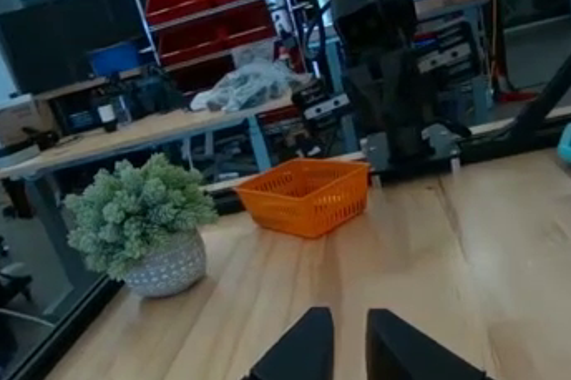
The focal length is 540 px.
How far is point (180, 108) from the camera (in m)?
3.108
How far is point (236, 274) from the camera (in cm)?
59.0
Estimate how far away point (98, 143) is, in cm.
260.8
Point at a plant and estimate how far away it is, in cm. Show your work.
Location: (145, 204)
Endpoints: (74, 246), (196, 172)
Apparent span = √((196 - 74)² + (246 - 172)²) = 143 px
Physical span ≈ 14.5 cm
Depth = focal length · physical span / apparent span = 540 · 14.5 / 143 = 54.8 cm
